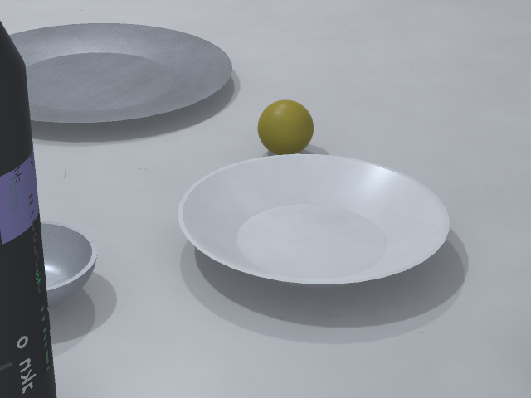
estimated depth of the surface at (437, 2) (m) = 1.16
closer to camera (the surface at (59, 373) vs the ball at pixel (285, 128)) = surface at (59, 373)
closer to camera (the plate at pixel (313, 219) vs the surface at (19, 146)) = surface at (19, 146)
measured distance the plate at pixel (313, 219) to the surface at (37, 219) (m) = 0.27
